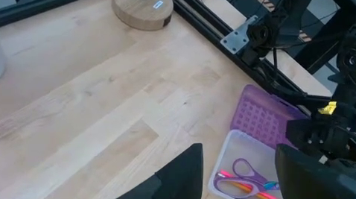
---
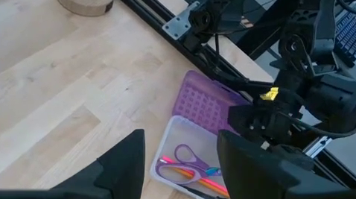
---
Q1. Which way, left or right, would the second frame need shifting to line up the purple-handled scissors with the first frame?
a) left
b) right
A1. b

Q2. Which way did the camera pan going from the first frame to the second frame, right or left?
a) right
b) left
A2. a

